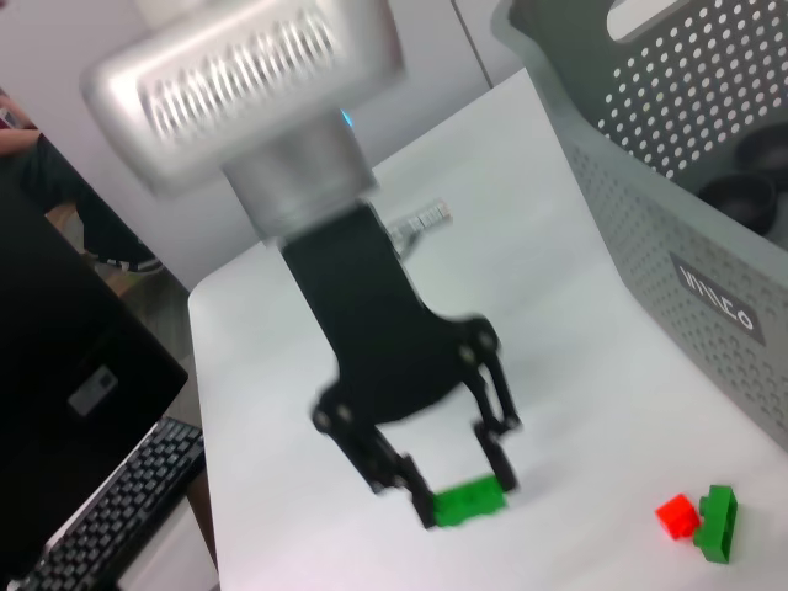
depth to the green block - 376 millimeters
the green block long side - 36 millimeters
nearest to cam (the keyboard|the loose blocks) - the loose blocks
